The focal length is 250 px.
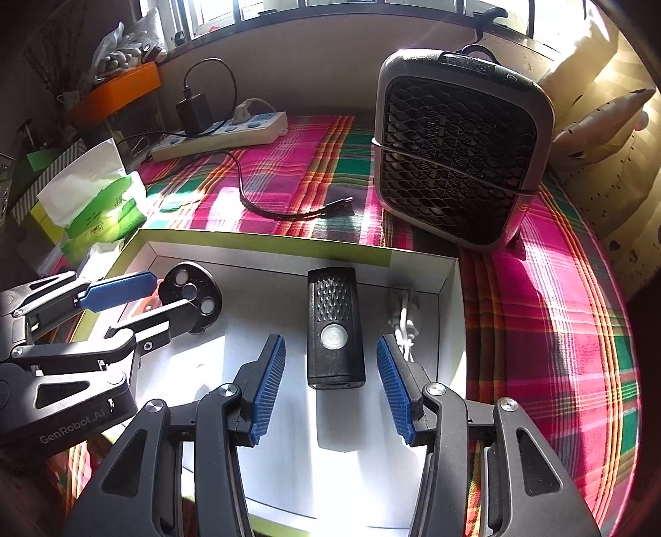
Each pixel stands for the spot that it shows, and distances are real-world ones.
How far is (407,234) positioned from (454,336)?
93mm

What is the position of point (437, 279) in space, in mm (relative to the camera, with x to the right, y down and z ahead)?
(64, 1, 140)

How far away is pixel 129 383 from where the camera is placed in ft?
0.22

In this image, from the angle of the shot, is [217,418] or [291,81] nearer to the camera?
[217,418]

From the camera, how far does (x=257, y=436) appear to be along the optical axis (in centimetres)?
6.9

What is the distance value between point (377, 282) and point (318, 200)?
0.11 meters

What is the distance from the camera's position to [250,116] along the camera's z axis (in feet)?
1.09

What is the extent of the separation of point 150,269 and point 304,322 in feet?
0.50

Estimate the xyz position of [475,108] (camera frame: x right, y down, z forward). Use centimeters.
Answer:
(7.9, -9.0, 9.7)

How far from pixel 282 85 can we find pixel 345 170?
12.12 inches

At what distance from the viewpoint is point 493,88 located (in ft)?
0.27

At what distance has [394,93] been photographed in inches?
4.71

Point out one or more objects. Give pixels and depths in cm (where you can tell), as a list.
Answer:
- small white cable (403,320)
- grey desk fan (459,165): 12.7 cm
- round button (335,326): 12.4 cm

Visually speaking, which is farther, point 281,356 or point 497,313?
point 497,313

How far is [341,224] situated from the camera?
19.5 centimetres

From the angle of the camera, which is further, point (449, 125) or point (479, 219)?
point (479, 219)

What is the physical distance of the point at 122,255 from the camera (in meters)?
0.16

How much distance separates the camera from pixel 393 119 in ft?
0.44
